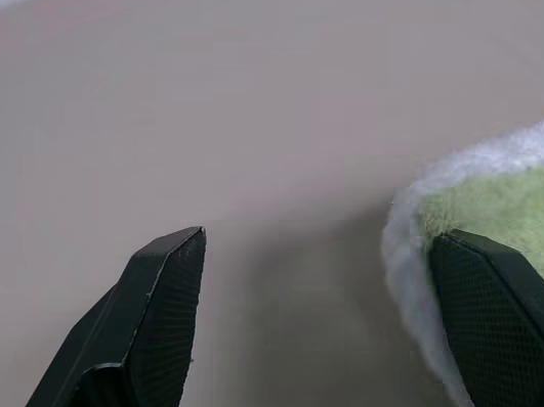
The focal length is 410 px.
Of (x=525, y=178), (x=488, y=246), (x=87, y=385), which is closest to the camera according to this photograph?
(x=87, y=385)

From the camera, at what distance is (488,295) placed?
0.072 meters

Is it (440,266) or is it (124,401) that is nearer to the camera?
(124,401)

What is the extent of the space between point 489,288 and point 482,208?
3.9 centimetres

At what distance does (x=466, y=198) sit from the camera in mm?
104

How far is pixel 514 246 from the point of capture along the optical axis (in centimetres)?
10.2

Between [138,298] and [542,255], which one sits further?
[542,255]

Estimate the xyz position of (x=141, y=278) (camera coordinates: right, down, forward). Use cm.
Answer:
(-2.3, 1.3, 7.2)

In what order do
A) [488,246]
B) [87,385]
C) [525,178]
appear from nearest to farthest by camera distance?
[87,385] → [488,246] → [525,178]

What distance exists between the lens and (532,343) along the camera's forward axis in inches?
2.42

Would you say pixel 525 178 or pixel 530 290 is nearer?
pixel 530 290

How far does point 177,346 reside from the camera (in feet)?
0.258

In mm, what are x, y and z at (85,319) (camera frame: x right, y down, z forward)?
(-31, 19, 67)

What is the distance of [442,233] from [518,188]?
3.7cm

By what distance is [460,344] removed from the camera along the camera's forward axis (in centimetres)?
8.1

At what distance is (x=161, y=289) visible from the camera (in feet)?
0.238

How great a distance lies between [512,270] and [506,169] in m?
0.049

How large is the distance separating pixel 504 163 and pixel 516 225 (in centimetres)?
1.9

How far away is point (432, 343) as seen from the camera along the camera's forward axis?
89 mm

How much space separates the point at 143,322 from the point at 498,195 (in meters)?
0.093

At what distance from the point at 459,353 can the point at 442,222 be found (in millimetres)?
30

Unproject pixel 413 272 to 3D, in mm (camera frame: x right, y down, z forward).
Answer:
(33, 16, 93)

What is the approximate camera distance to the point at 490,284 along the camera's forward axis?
2.83 inches
